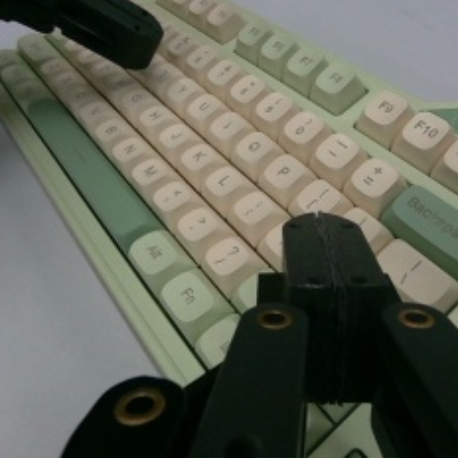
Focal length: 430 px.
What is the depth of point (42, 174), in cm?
19.7
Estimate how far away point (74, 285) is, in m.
0.184
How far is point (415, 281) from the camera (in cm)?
12.8
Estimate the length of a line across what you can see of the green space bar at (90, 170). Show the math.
Actual size ≈ 1.7 cm
Edge pixels: (73, 183), (105, 159)
Size in pixels = √((105 - 73)² + (183 - 159)²) = 40 px
